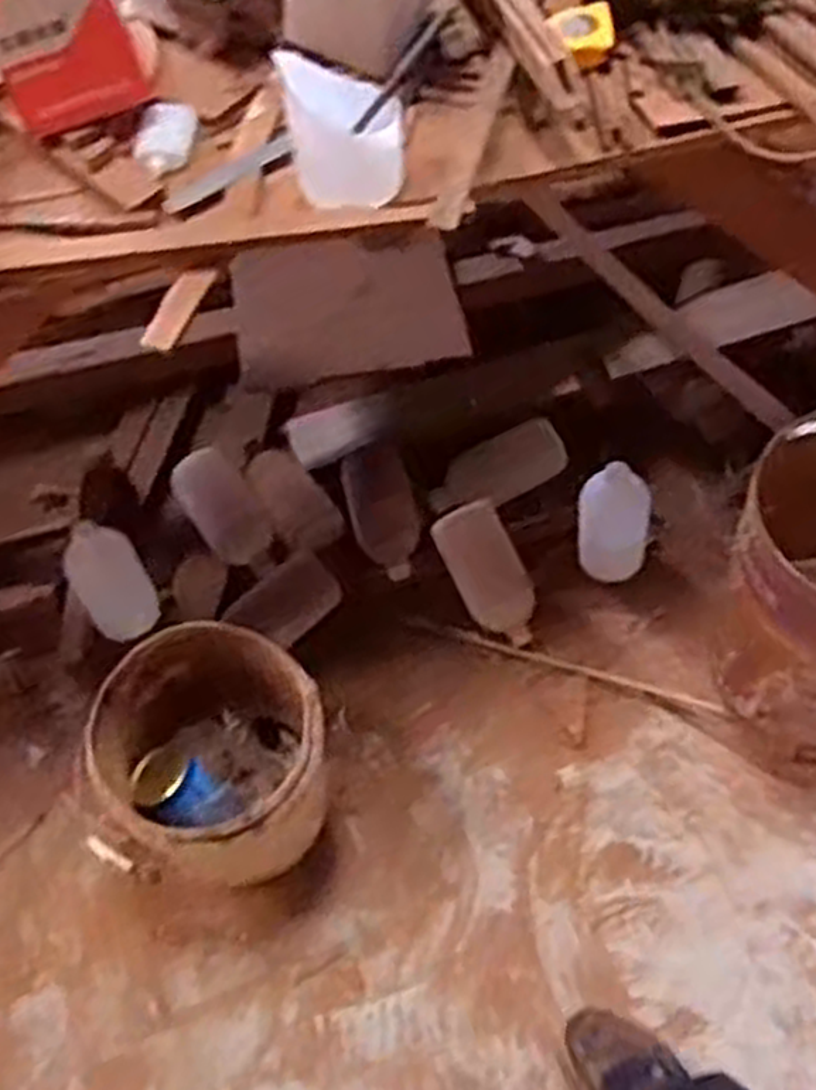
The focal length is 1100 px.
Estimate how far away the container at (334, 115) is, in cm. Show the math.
Edges: (327, 67), (327, 210)
True span ≈ 12.5 cm
Apparent span = 210 − 67 = 143 px
Depth = focal length × true span / apparent span = 1100 × 12.5 / 143 = 96.2 cm
